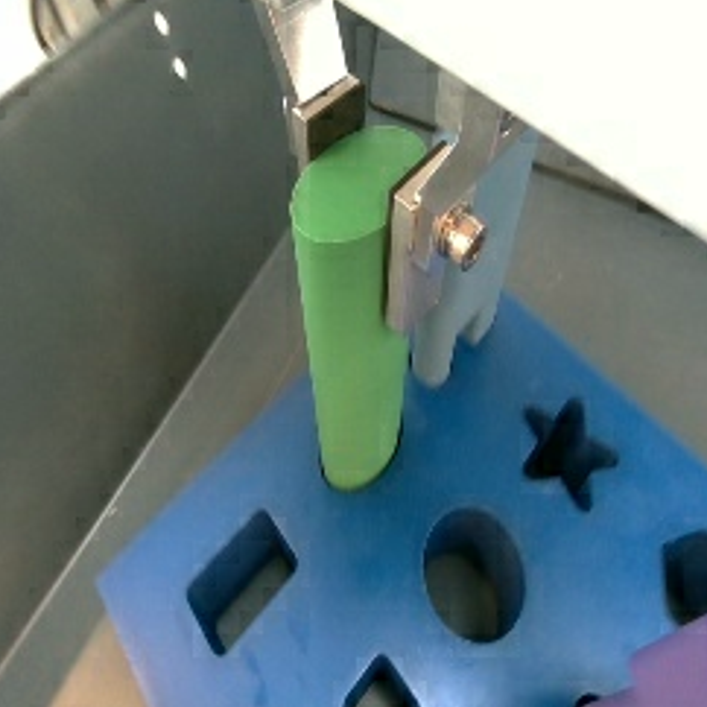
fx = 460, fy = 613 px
distant one of the spot at [647, 144], the rectangle seen at [241, 576]: the rectangle seen at [241, 576]
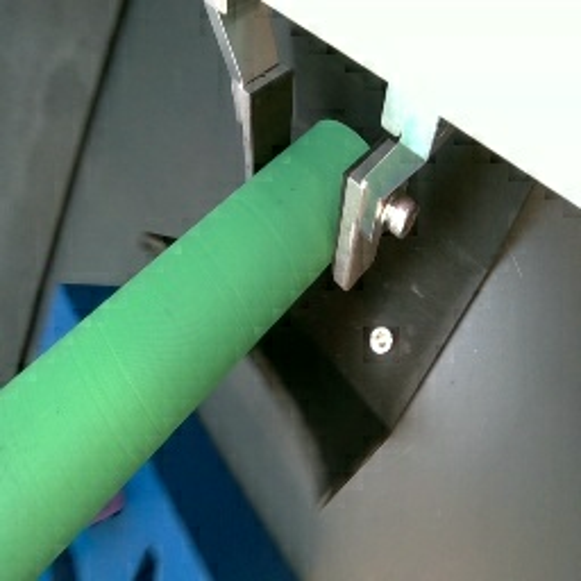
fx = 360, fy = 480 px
distant one of the smooth green oval rod seen at [171, 337], the spot at [475, 359]: the spot at [475, 359]
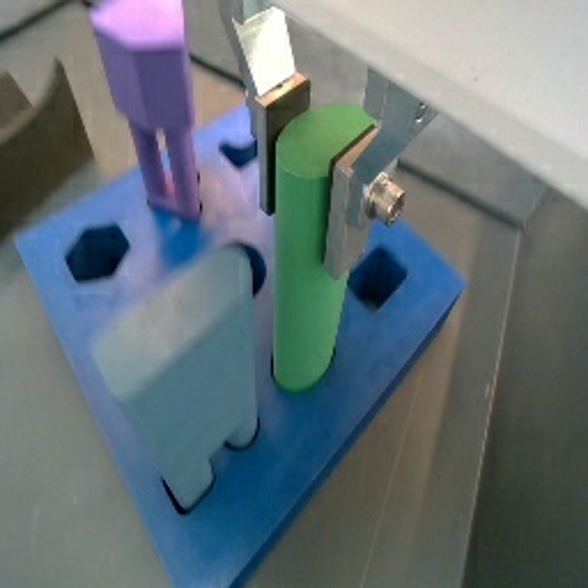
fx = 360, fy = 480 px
distant one of the spot at [125, 175], the board seen at [416, 311]: the spot at [125, 175]
